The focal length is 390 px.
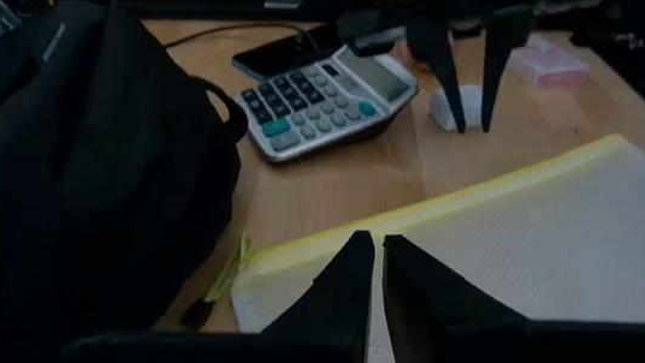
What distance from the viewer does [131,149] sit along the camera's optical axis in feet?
0.576

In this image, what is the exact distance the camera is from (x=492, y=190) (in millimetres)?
298

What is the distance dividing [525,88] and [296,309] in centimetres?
43.7

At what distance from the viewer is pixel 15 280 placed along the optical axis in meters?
0.146

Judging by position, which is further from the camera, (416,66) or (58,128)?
(416,66)

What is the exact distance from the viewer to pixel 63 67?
0.570 feet

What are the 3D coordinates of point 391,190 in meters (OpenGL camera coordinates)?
(0.053, -0.007, -0.299)

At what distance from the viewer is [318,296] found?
68 millimetres

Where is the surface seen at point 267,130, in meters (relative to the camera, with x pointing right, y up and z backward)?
(-0.046, 0.043, -0.330)

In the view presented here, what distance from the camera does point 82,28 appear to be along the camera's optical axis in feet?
0.638

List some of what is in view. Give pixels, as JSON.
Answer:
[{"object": "small white block", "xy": [443, 107]}]

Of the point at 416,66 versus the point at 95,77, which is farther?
the point at 416,66

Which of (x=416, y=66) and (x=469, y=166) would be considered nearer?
(x=469, y=166)

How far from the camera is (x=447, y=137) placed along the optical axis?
0.350 meters

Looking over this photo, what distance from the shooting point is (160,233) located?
19.3cm

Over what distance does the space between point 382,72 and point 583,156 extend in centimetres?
19.0

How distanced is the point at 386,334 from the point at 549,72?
0.352 m

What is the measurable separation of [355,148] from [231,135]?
0.386 feet
